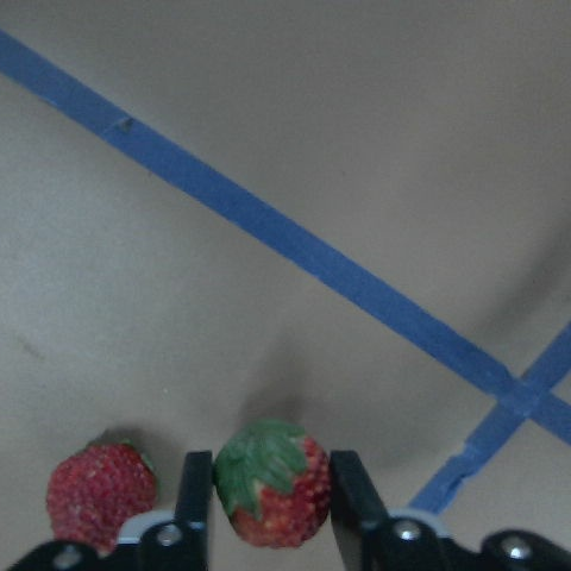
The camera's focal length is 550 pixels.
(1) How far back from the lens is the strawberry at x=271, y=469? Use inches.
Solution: I'd estimate 5.3 in.
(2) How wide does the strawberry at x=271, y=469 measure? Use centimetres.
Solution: Probably around 2.9 cm.
